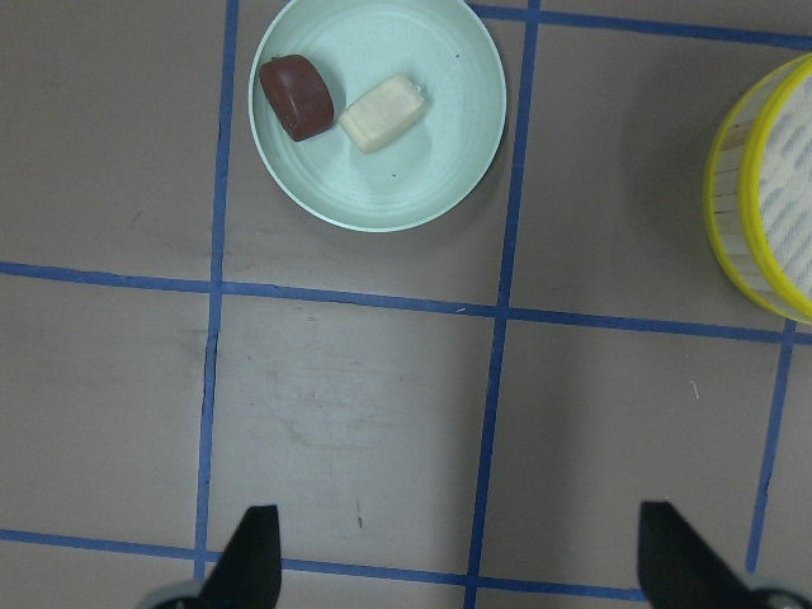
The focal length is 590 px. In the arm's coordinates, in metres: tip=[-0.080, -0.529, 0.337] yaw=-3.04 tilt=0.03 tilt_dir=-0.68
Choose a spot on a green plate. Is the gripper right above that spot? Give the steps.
Green plate: pixel (362, 43)
Going straight down, the gripper lands at: (432, 340)
Offset right in the image ≈ -0.056 m
Offset up in the image ≈ 0.241 m
Image right, in the arm's axes = (cos(yaw), sin(yaw)) = (cos(-3.04), sin(-3.04)) = (-0.995, -0.101)
Image up, in the arm's axes = (-sin(yaw), cos(yaw)) = (0.101, -0.995)
Move = offset right × image right + offset up × image up = -0.056 × (-0.995, -0.101) + 0.241 × (0.101, -0.995) = (0.080, -0.234) m
New position = tip + move = (-0.080, -0.529) + (0.080, -0.234) = (0.000, -0.763) m
Distance to move = √(0.080² + (-0.234)²) = 0.247 m
Lined up (within 0.02 m)? 0.247 ≥ 0.02, so no
